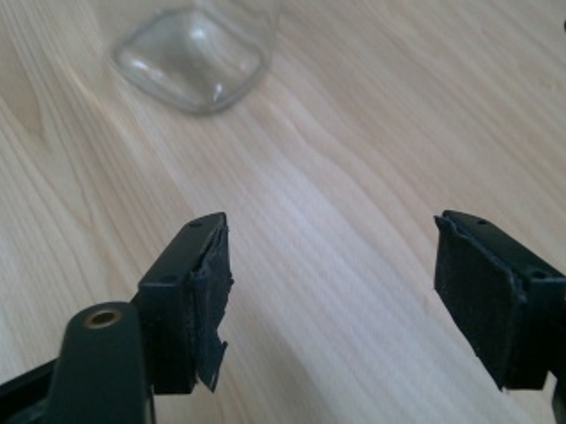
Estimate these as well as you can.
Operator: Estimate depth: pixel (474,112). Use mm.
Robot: Roughly 236 mm.
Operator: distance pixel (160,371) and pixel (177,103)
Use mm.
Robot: Roughly 149 mm.
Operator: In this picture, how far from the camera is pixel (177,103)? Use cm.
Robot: Roughly 19.1 cm.
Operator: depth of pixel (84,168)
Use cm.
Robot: Roughly 16.8 cm.
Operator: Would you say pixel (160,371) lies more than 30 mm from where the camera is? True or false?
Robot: True.
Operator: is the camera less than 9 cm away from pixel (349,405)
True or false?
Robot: False.
